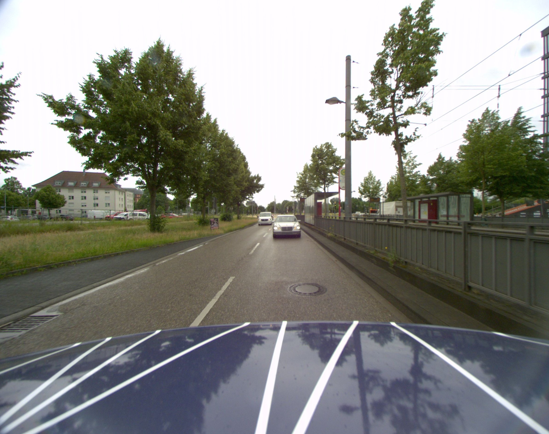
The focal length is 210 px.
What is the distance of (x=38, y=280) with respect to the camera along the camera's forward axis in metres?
5.79

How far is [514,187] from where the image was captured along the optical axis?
21.8 meters

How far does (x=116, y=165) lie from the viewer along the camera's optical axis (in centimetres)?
1182

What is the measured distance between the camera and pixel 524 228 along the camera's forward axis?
40.0ft

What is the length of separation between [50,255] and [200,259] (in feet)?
15.4

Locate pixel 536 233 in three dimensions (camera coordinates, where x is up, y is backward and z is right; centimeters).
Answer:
(-90, -1057, 1408)

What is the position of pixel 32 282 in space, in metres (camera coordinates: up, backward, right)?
(-1.66, -5.73, -6.17)

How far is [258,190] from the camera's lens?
1744 inches

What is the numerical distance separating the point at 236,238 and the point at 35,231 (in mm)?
15071

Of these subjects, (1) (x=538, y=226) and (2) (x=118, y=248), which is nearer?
(2) (x=118, y=248)

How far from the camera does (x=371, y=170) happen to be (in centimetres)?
3412

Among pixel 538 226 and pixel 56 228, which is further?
pixel 56 228

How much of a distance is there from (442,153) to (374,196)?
546 inches

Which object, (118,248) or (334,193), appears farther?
(334,193)

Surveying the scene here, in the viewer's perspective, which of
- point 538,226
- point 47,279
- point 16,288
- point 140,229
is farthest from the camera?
point 140,229

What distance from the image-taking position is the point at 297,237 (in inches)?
542

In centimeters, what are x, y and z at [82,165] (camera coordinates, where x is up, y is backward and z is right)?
(294, -1264, -1096)

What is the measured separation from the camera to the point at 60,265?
6.74 meters

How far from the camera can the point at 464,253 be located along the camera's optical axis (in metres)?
2.69

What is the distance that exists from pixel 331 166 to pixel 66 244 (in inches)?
576

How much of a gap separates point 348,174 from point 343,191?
4.65 ft

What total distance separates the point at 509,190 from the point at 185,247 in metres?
33.4

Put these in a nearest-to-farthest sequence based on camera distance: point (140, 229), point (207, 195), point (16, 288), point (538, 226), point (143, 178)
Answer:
point (16, 288)
point (538, 226)
point (143, 178)
point (140, 229)
point (207, 195)
